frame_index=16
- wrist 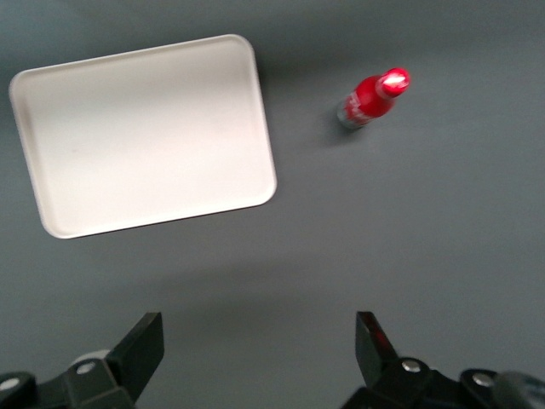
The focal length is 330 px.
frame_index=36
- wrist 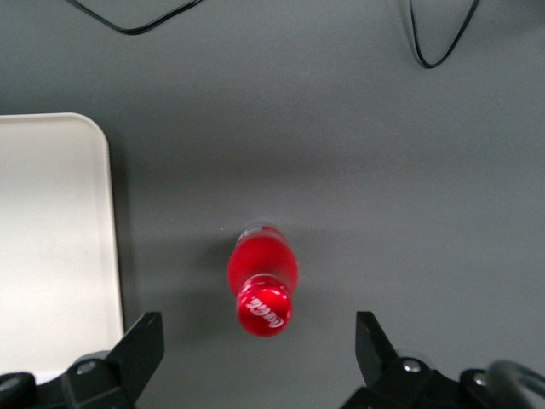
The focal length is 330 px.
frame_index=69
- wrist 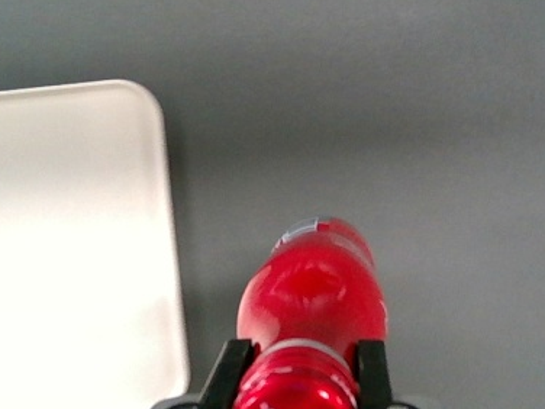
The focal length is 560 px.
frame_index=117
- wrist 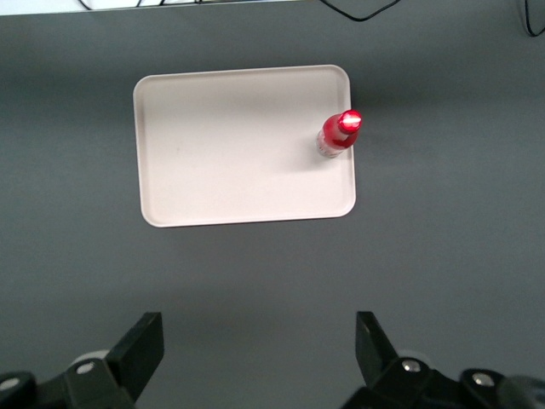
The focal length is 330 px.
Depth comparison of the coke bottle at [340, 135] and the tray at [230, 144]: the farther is the tray.
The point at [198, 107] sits 581 millimeters from the camera.
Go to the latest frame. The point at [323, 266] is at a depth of 588 millimeters.
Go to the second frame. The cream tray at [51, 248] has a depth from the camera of 325 millimeters.
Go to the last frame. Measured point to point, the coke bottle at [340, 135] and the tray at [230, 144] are 220 millimeters apart.
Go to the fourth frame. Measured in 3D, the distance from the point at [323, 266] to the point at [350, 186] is 151 millimeters.
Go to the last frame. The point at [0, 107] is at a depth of 579 millimeters.
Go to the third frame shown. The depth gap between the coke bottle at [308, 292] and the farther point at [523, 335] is 269 millimeters.
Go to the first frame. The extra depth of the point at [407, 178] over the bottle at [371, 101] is 142 millimeters.
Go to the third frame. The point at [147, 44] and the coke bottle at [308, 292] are 344 millimeters apart.
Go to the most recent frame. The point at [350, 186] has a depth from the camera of 585 millimeters.
